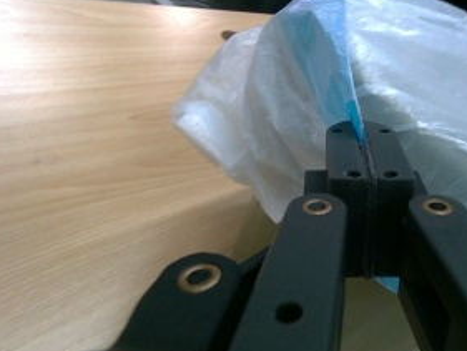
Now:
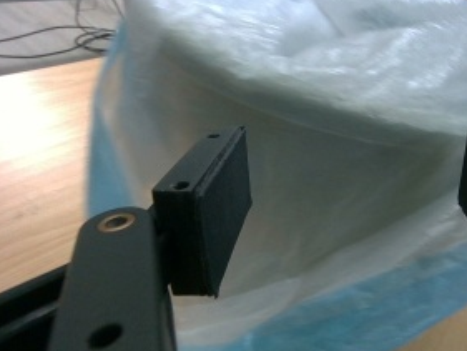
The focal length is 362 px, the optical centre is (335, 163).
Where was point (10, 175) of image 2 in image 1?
[29, 112]
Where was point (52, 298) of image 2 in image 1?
on the gripper
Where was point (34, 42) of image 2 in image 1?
out of view
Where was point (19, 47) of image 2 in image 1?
out of view
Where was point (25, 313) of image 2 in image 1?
on the gripper
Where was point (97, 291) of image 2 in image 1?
on the gripper
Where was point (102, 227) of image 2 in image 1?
on the gripper
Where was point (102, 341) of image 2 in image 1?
on the gripper
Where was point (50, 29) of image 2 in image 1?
out of view
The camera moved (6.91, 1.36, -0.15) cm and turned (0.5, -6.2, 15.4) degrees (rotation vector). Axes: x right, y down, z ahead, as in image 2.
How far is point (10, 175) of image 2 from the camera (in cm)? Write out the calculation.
Match in image 1: (29, 112)
Lens distortion: small
Without the rotation = (29, 112) rotated by (-0.5, 6.2, -15.4) degrees = (89, 191)
Disparity in x = 89 - 10 = 79 px
Pixels from centre = 89 - 335 = -246 px
Depth = (focal length × move right - pixels from centre × move ahead) / disparity = (362 × 6.91 - (-246) × (-0.15)) / 79 = (2501.42 - 36.9) / 79 = 2464.52 / 79 = 31.2 cm
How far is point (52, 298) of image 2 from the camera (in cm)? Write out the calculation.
Match in image 1: it moves with the camera, so can't triangulate
Depth by eye ≈ 6.7 cm
